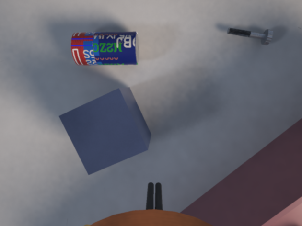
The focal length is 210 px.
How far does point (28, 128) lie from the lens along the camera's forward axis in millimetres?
202

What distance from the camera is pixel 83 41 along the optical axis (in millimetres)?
163

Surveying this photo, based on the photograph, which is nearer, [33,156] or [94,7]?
[94,7]

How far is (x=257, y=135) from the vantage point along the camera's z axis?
191 mm

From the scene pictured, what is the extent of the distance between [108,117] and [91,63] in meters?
0.05

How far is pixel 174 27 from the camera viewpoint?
0.18 metres

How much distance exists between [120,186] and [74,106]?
3.43 inches

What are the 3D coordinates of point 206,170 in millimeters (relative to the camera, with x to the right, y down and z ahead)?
(52, 53, 198)

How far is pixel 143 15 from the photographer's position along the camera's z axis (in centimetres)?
18.3

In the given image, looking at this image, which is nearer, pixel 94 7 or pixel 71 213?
pixel 94 7

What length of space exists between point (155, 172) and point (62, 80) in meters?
0.12

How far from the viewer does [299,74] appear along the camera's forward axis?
0.599ft

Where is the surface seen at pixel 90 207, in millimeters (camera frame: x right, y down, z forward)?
(-59, 92, 209)

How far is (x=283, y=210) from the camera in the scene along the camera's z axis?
12.6 cm

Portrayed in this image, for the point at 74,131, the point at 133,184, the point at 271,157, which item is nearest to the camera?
the point at 74,131

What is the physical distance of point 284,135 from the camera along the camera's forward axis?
184mm

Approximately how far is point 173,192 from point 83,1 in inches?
7.44
